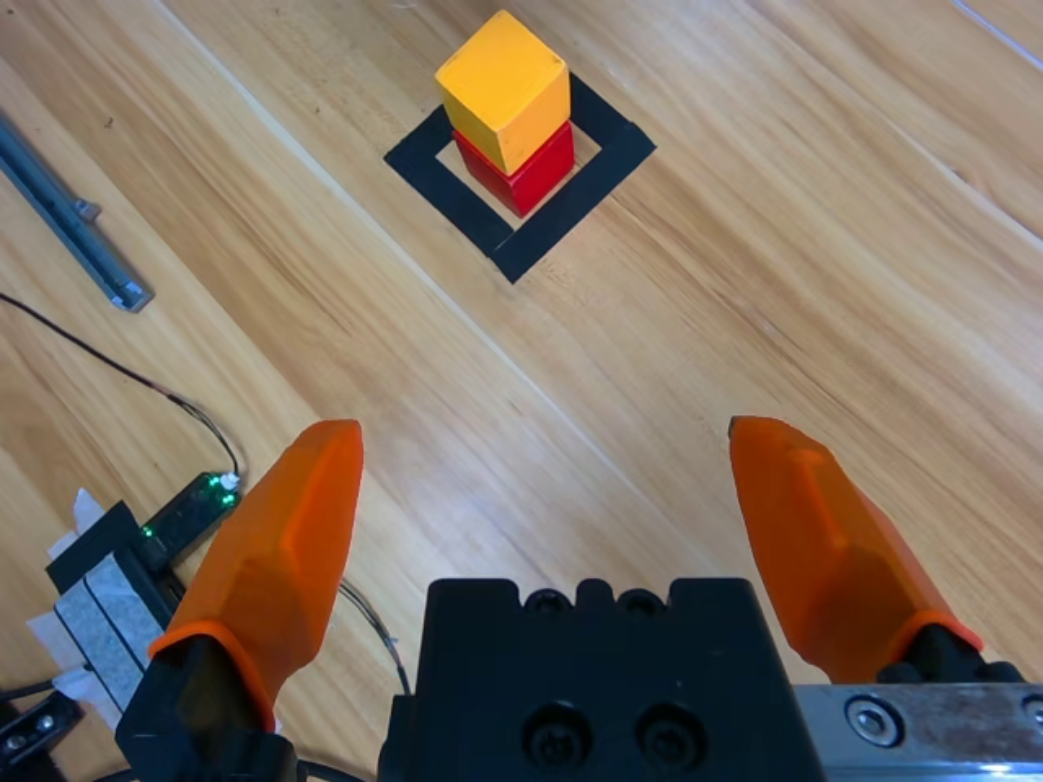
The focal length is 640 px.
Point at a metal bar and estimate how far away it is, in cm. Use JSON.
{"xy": [66, 212], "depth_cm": 34.6}
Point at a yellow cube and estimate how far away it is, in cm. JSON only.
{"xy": [502, 72], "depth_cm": 25.5}
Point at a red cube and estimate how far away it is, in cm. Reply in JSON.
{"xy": [527, 168], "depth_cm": 29.5}
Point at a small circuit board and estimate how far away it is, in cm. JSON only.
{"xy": [178, 512], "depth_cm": 32.1}
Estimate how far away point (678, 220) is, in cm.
32.1
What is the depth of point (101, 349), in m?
0.349
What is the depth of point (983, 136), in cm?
30.8
